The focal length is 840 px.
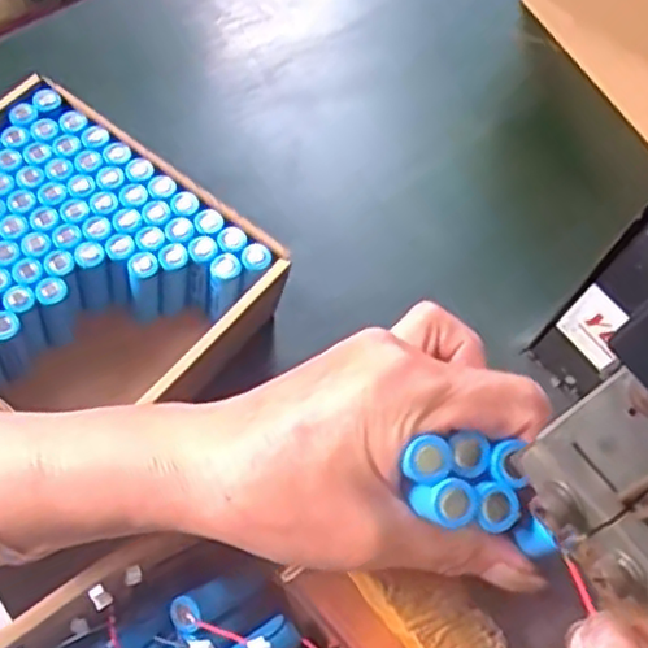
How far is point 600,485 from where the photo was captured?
214 millimetres

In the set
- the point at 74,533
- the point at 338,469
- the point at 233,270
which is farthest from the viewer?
the point at 233,270

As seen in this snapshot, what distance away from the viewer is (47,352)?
400mm

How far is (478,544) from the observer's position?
0.853ft

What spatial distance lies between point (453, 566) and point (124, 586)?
12.1 cm

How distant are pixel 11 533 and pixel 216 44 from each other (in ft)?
1.149

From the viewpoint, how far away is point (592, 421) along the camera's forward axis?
0.223 m

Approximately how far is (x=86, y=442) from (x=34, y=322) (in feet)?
0.439

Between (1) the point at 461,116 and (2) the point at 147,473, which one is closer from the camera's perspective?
(2) the point at 147,473

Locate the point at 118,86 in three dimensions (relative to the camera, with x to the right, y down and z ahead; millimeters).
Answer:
(-128, -149, 515)

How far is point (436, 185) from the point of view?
0.500 m

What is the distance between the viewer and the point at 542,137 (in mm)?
520

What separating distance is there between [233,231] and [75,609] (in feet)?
0.593

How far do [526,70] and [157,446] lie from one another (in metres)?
0.385

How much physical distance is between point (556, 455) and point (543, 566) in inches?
2.49

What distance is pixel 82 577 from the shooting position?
288mm

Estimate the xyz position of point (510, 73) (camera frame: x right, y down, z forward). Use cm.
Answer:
(11.5, -15.6, 53.7)

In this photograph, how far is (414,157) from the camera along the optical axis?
1.652ft

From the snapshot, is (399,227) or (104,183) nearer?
(104,183)

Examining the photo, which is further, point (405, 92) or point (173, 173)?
point (405, 92)

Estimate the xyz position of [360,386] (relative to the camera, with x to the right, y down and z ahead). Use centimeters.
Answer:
(1.0, 1.8, 24.4)

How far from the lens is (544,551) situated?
10.36 inches

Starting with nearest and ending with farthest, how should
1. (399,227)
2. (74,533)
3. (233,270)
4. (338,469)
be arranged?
1. (338,469)
2. (74,533)
3. (233,270)
4. (399,227)
